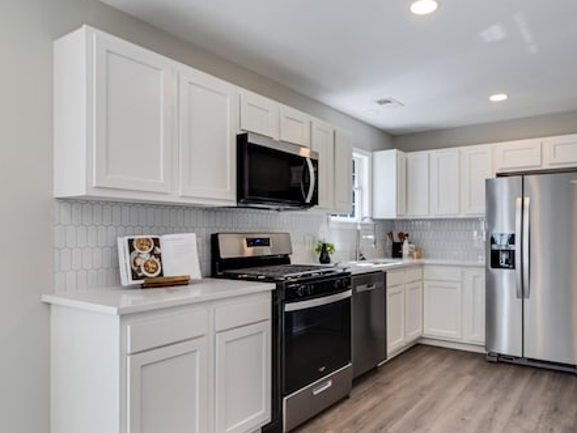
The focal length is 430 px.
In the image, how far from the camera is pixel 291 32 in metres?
2.86

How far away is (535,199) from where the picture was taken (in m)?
3.60

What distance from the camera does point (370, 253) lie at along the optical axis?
196 inches

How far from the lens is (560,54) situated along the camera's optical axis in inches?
118

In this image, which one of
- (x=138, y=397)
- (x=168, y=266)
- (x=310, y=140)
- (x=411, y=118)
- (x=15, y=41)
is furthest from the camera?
(x=411, y=118)

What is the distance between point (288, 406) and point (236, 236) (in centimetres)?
123

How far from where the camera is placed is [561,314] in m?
3.45

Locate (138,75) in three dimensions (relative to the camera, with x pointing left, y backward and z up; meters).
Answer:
(0.75, -2.32, 0.71)

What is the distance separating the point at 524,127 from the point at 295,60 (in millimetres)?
2853

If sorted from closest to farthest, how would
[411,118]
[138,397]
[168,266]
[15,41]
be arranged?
[138,397], [15,41], [168,266], [411,118]

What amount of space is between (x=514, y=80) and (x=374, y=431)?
2972mm

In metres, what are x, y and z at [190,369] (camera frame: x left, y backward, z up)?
(0.46, -2.10, -0.74)

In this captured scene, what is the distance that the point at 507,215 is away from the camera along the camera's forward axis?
12.3 feet

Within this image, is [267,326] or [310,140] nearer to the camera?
[267,326]

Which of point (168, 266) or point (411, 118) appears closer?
point (168, 266)

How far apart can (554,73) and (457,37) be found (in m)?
1.16

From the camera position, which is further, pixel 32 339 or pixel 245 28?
pixel 245 28

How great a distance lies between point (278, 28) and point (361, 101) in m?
1.58

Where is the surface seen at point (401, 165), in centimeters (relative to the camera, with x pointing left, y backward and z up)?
(-131, -494, 59)

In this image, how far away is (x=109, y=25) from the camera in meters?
2.61

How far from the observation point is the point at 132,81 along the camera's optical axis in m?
2.30

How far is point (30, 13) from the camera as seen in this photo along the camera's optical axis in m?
2.28

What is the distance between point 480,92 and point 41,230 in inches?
139
